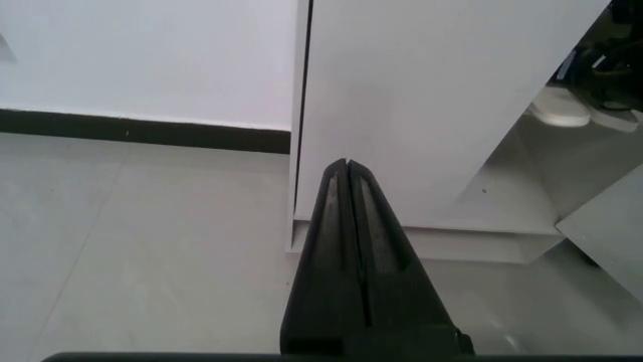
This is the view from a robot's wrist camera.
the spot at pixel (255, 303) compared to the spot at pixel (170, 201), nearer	the spot at pixel (255, 303)
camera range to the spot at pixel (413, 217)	52 cm
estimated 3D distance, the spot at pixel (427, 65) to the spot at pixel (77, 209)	68 cm
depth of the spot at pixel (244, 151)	75 cm
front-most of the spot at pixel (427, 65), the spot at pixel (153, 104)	the spot at pixel (427, 65)
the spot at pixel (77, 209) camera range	63 cm
